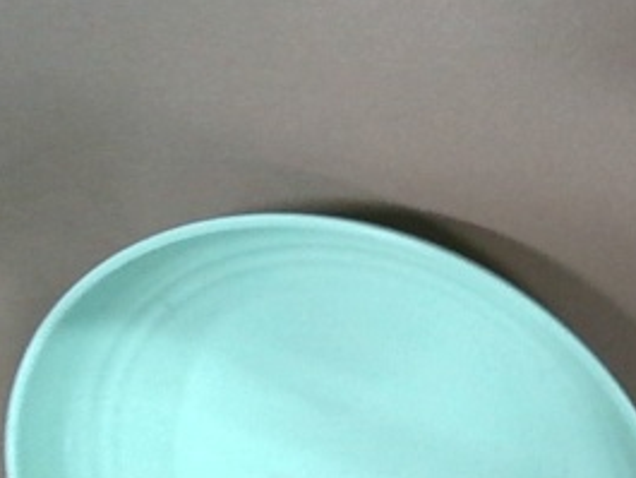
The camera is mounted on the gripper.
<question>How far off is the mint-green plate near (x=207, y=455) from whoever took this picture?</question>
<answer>Somewhere near 292 mm.</answer>
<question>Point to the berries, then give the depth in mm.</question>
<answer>I don't see the berries anywhere in the frame.</answer>
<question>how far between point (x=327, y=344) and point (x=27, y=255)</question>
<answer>Approximately 95 mm.</answer>
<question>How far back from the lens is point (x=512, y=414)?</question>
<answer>Roughly 249 mm.</answer>
